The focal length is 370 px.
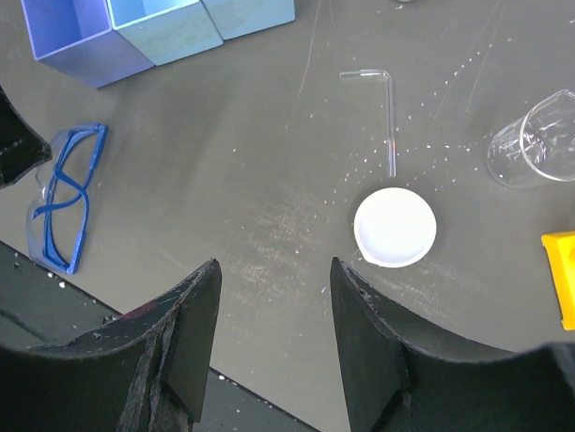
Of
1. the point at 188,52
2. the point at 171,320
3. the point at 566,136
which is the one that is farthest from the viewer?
the point at 188,52

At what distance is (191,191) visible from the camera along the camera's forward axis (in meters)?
0.352

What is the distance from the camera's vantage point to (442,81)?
32.5 centimetres

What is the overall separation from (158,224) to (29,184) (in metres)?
0.150

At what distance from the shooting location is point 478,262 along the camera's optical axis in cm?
31.5

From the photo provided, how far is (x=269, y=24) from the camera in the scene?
34.2 centimetres

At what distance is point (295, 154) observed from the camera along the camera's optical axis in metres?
0.340

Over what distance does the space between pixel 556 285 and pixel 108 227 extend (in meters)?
0.408

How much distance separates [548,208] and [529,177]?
64 mm

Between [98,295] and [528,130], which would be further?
[98,295]

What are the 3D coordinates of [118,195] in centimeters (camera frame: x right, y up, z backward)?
(-16.7, 2.0, -36.2)

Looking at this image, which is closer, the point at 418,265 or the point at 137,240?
the point at 418,265

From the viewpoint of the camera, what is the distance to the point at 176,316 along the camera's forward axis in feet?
0.289

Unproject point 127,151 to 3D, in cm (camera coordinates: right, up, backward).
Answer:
(-15.9, 6.4, -36.3)

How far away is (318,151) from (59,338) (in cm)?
31.4

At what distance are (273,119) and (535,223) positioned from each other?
0.803 ft

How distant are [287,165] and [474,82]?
0.179 meters

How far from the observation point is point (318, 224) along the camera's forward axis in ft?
1.097

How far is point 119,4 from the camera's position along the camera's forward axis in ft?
1.013

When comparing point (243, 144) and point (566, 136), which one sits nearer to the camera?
point (566, 136)

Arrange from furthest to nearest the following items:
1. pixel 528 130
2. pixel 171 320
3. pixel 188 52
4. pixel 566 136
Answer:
pixel 188 52 > pixel 528 130 > pixel 566 136 > pixel 171 320

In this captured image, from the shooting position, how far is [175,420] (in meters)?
0.084

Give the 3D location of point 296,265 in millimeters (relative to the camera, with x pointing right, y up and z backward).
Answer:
(8, -45, -336)
